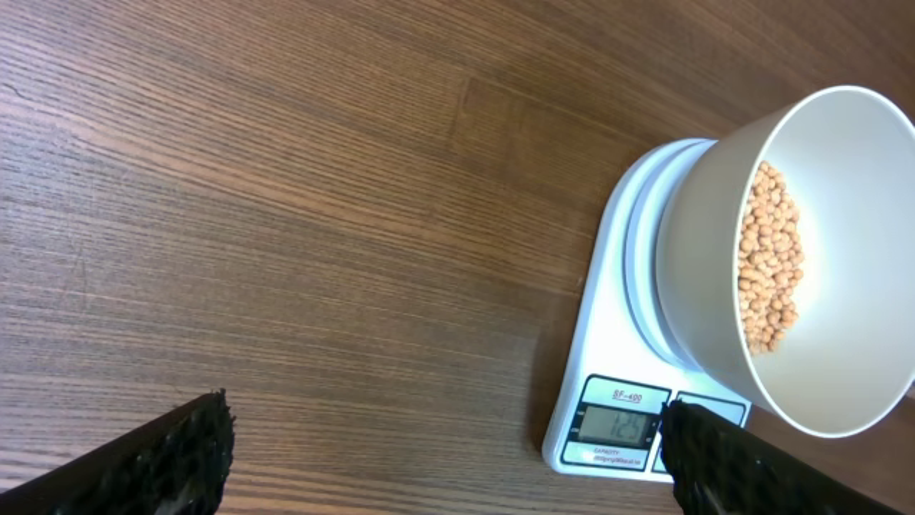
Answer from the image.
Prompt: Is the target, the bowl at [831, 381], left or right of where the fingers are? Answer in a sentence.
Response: I'd say right.

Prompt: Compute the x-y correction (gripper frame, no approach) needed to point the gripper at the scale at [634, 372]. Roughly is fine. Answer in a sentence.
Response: It's 10 cm right and 11 cm down in the gripper's frame.

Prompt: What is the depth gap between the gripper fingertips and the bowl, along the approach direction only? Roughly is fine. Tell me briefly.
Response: About 12 cm.

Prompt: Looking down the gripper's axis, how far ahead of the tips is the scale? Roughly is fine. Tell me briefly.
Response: About 14 cm along the axis.

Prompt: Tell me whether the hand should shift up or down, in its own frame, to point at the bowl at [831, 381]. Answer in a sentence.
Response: In the gripper's own frame, pointing straight at the bowl at [831, 381] requires the gripper to move down.

